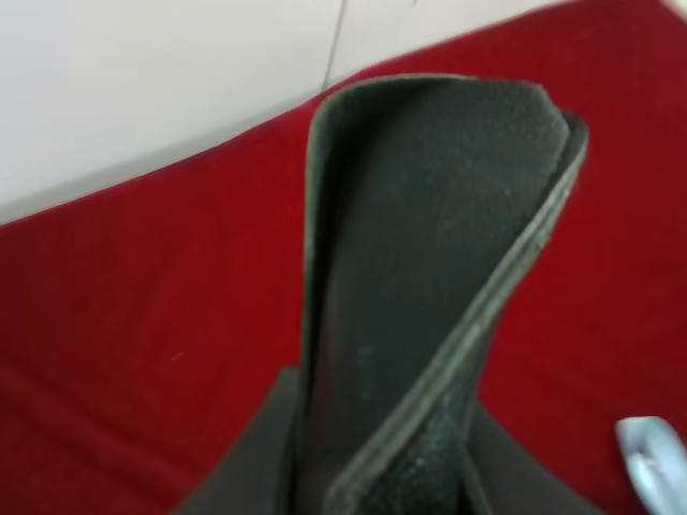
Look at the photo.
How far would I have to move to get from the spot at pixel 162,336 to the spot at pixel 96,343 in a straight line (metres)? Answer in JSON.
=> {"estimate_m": 0.034}
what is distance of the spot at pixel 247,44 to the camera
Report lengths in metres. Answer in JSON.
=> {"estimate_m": 0.347}
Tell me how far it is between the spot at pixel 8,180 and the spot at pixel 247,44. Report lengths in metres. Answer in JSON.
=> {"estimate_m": 0.142}
